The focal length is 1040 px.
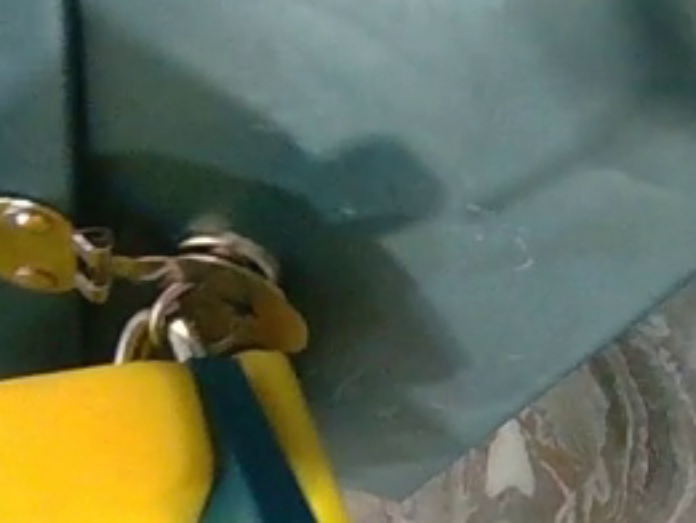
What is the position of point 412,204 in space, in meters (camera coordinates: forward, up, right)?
(0.098, 0.005, 0.006)

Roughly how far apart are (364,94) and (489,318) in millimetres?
41

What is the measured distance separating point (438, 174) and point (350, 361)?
48 mm

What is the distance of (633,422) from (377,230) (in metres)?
0.093

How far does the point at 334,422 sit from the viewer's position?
159mm

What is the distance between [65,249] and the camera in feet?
0.371

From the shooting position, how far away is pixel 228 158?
9.8 centimetres

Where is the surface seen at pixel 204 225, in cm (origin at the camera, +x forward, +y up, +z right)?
(11.1, 0.3, -1.5)

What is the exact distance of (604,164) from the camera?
3.45 inches

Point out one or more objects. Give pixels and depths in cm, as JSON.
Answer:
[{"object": "small blue padlock", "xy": [238, 497], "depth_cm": 10.2}, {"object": "dark teal box", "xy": [564, 38], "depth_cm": 7.6}]

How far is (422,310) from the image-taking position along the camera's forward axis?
0.118 metres

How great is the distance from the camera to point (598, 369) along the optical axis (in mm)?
191

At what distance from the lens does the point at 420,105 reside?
0.278ft

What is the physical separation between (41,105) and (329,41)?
0.028 metres

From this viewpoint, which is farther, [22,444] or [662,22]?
[22,444]

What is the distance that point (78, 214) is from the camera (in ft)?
0.364

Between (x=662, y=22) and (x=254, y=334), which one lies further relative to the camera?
(x=254, y=334)
